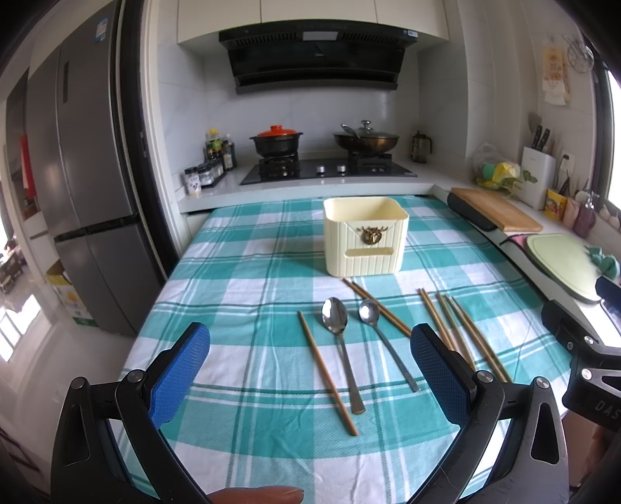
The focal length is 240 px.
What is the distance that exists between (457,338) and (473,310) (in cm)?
8.7

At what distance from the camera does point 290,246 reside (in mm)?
606

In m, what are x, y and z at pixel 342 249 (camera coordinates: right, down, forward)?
(0.064, -0.014, 0.450)

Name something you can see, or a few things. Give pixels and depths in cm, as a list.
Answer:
- small spoon (373, 322): 37.8 cm
- large spoon (337, 330): 36.7 cm

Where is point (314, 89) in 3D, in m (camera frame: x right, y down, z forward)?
(0.035, -0.940, 1.114)

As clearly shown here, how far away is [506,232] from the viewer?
1.598 ft

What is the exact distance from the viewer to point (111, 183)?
0.697 m

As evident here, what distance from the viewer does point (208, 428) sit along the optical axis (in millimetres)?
232

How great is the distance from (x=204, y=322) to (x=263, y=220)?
423 millimetres

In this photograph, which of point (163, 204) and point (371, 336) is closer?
point (371, 336)

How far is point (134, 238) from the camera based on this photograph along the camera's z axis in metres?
0.832

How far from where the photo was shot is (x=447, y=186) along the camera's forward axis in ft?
2.713

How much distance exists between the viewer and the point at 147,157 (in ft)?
2.163

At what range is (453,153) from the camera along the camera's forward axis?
37.40 inches

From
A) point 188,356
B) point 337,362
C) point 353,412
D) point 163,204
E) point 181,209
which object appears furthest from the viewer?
point 181,209

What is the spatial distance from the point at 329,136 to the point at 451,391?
141.6 cm

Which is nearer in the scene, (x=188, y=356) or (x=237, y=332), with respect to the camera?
(x=188, y=356)

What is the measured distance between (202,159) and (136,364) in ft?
3.557
